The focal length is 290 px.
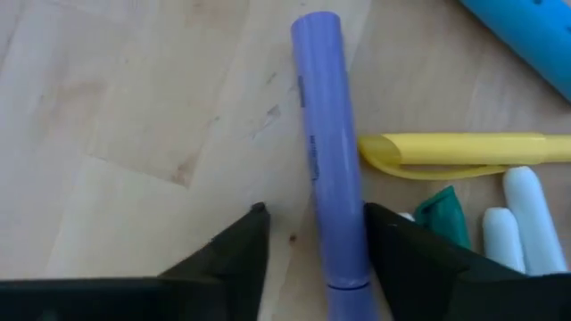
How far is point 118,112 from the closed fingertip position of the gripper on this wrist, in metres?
0.085

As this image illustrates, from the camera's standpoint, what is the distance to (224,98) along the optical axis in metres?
0.107

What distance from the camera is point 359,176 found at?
9.4 centimetres

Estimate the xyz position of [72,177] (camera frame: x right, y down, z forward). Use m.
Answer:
(-0.083, 0.006, 0.110)

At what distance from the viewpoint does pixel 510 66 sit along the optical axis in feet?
0.330

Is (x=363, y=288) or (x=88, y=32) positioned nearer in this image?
(x=363, y=288)

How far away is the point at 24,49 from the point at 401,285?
16.2 cm

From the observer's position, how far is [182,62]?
0.357 ft

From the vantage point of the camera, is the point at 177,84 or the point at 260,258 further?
the point at 177,84

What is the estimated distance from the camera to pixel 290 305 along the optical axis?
102mm

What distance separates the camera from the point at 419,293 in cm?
6.9

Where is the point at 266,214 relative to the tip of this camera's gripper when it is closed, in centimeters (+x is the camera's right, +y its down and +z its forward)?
(-1.7, -0.2, -1.2)

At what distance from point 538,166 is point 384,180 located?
54 mm

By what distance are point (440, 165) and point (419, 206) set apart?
0.64 inches

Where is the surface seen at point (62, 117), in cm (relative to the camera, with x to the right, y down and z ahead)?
(-8.8, -1.8, 11.2)

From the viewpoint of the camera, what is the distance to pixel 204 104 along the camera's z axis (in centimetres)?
10.8

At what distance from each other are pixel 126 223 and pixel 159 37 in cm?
7.2

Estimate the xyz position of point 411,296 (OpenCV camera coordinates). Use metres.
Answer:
(0.032, 0.034, 0.073)

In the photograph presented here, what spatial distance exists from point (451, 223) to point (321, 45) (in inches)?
2.85

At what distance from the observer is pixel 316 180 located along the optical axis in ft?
0.304

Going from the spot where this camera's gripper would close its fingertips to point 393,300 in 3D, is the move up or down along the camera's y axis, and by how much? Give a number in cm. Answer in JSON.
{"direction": "down", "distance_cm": 2.1}

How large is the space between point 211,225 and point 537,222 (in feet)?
0.366

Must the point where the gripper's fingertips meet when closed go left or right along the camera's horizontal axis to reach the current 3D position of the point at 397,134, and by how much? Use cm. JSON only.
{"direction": "right", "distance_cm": 2.8}

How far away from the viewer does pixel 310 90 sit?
9.1 centimetres

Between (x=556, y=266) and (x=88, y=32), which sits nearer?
(x=556, y=266)
